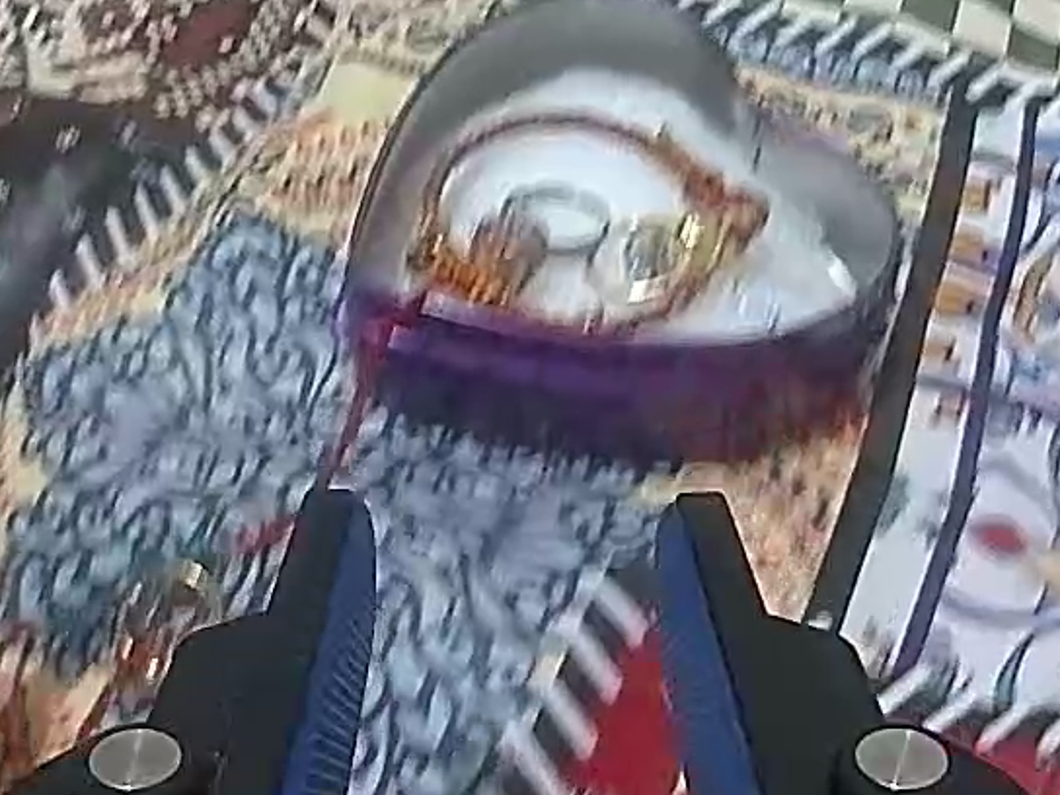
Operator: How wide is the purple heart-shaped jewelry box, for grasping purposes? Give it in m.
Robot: 0.098 m.
